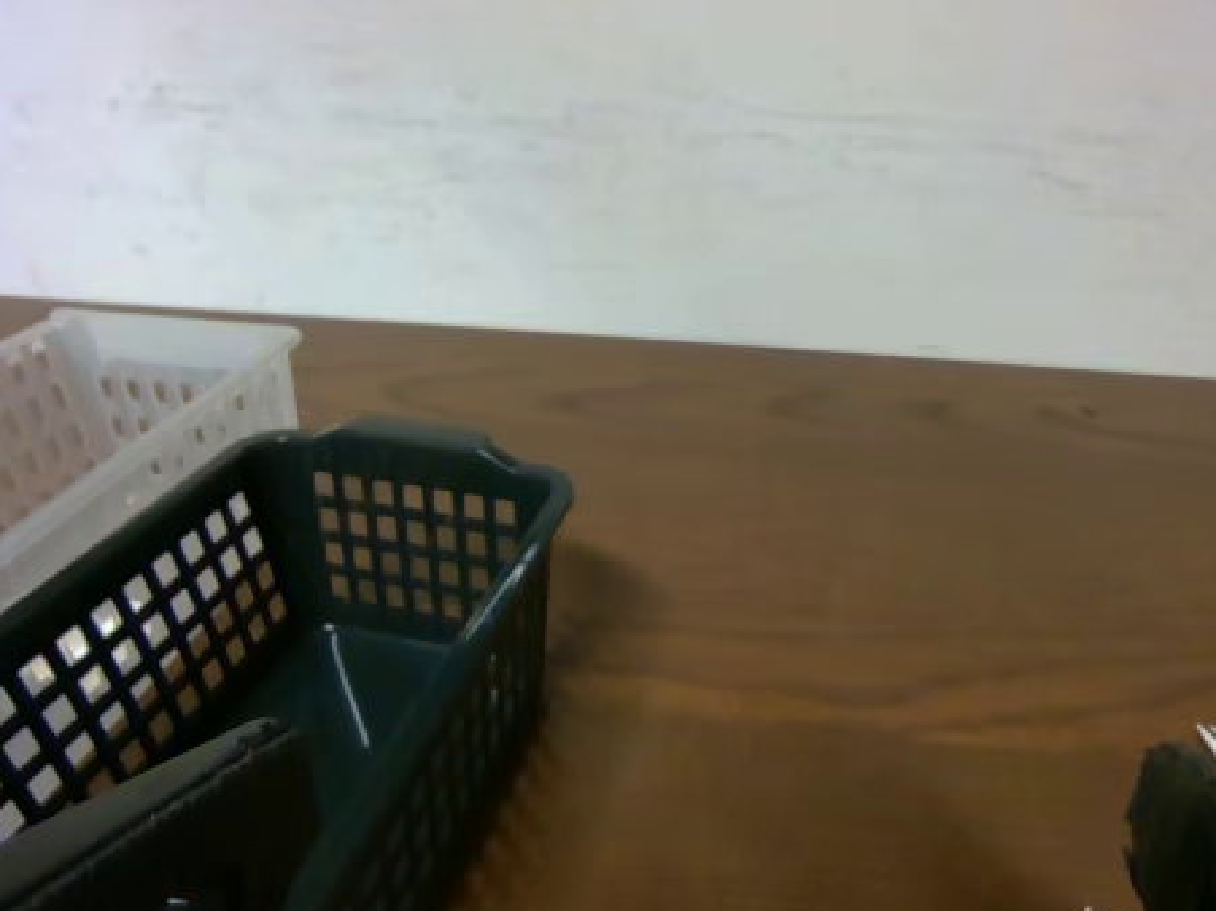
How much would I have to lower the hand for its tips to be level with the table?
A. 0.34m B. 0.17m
B. 0.17m
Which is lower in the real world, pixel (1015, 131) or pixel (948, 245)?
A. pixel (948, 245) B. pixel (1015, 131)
A. pixel (948, 245)
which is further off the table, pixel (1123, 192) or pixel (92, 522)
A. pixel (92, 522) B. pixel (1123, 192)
B. pixel (1123, 192)
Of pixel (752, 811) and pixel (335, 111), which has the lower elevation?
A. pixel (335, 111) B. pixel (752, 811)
B. pixel (752, 811)
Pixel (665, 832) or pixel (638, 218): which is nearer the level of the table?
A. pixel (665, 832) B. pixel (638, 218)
A. pixel (665, 832)
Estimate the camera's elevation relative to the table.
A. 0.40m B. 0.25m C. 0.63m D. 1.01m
B. 0.25m
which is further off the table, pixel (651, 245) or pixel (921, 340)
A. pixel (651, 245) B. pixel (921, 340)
A. pixel (651, 245)
